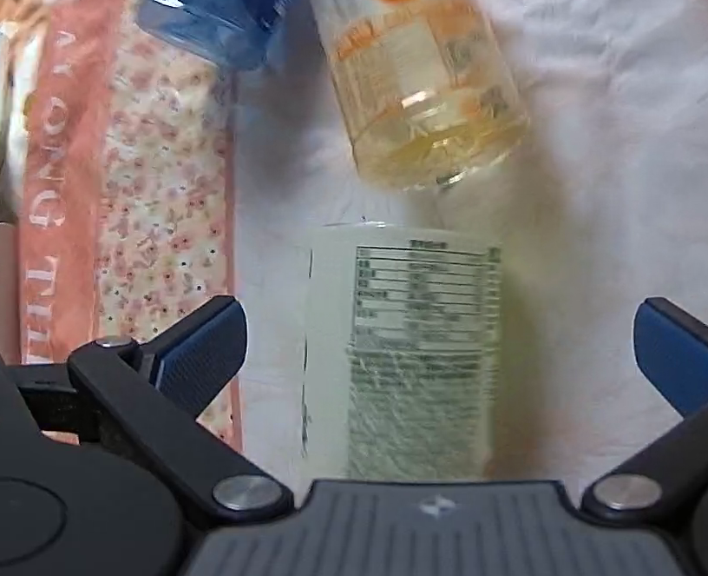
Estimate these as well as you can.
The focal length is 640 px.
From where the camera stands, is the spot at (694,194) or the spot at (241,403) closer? Should be the spot at (694,194).
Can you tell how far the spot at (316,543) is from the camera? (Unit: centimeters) I'd estimate 5.7cm.
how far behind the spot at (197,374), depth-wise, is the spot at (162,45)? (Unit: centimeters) Roughly 21.5cm.
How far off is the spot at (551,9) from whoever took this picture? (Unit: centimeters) I'd say 21.5cm.
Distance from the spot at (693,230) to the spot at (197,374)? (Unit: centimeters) Estimated: 15.8cm.
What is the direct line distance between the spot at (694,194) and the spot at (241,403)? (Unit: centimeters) approx 20.6cm
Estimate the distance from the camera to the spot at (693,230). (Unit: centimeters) About 18.9cm.
